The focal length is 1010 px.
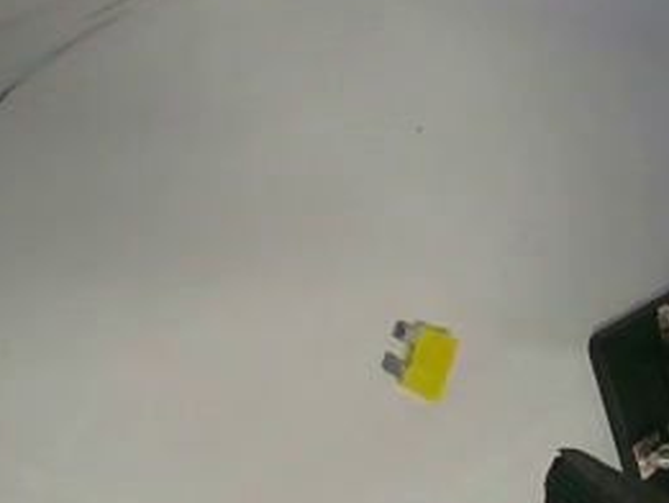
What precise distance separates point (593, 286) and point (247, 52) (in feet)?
0.438

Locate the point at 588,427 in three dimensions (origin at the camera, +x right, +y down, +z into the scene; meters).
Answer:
(0.078, 0.055, 0.314)

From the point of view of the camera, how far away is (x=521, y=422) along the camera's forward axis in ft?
0.985

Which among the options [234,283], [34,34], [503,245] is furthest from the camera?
[503,245]

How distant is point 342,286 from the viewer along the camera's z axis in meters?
0.270

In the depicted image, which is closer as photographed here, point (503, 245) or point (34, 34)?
point (34, 34)

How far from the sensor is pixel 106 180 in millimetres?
236

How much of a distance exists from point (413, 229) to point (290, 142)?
1.75 inches

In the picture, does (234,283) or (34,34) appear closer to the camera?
(34,34)

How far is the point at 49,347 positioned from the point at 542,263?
6.02 inches

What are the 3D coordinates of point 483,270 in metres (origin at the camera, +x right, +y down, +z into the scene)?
(0.043, 0.006, 0.296)

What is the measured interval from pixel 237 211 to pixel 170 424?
0.056m

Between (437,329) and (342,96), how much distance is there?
0.228 ft

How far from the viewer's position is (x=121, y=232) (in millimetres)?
238

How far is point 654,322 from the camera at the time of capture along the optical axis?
0.326 m

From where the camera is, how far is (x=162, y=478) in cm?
23.8

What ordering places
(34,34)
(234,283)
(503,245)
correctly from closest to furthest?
(34,34) → (234,283) → (503,245)

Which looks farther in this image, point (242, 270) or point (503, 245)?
point (503, 245)

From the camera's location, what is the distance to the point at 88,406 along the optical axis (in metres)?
0.230

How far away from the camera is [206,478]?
0.244 meters

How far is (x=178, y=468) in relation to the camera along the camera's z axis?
0.241m

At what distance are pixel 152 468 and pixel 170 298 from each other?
41 millimetres

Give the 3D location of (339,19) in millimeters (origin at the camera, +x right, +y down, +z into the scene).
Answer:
(1, -61, 275)
